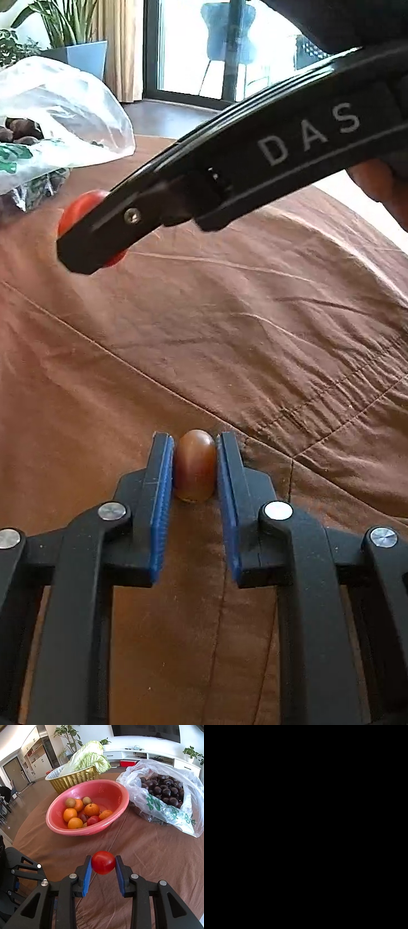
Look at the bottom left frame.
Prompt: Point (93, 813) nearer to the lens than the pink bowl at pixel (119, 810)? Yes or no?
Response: No

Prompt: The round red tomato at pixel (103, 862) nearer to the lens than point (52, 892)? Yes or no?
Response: No

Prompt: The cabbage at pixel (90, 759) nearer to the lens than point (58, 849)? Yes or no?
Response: No

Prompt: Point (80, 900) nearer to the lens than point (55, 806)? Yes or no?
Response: Yes

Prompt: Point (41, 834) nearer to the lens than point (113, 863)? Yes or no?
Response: No

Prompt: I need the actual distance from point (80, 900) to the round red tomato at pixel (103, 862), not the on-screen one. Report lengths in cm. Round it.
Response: Around 10 cm

